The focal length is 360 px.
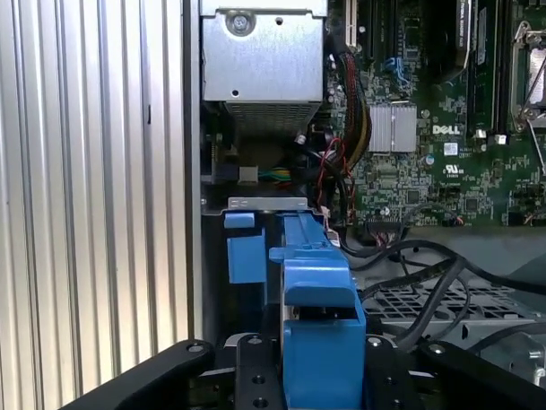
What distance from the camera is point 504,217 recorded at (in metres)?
0.341

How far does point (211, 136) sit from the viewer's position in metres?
0.210

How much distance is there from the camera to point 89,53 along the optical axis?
1.122 ft

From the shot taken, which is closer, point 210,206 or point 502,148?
point 210,206

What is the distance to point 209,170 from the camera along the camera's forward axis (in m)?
0.203

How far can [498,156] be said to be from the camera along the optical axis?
0.337 meters

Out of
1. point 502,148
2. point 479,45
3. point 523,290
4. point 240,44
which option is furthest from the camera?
point 502,148

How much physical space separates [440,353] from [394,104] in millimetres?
266

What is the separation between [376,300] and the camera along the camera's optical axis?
321mm

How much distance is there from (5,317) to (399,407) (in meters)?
0.399

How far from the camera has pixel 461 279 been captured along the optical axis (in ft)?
1.120

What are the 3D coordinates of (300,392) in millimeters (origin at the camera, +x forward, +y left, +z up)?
(94, -7, -50)

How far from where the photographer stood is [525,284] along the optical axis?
0.285 metres

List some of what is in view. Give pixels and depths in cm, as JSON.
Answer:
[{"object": "disk", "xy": [316, 288], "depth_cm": 9.5}]

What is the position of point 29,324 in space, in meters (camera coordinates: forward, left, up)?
(0.346, 0.241, -0.118)

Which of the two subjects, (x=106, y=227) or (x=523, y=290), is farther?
(x=106, y=227)

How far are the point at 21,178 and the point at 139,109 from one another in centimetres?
13.1

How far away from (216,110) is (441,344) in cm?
16.2
